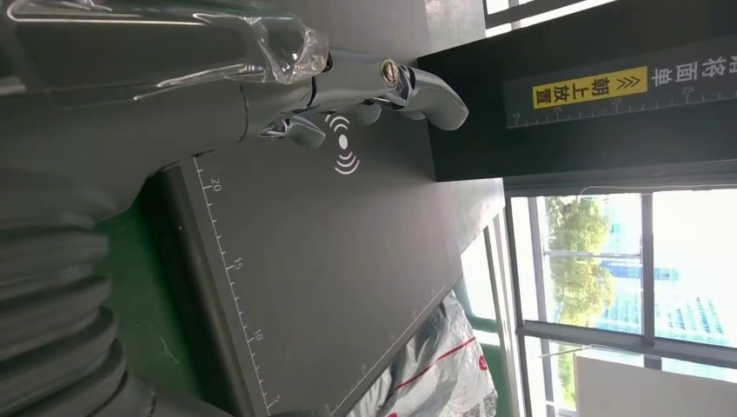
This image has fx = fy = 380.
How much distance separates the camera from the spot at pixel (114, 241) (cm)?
17
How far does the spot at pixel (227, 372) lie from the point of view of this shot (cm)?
19
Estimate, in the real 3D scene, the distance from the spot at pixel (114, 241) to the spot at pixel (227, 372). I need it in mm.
83
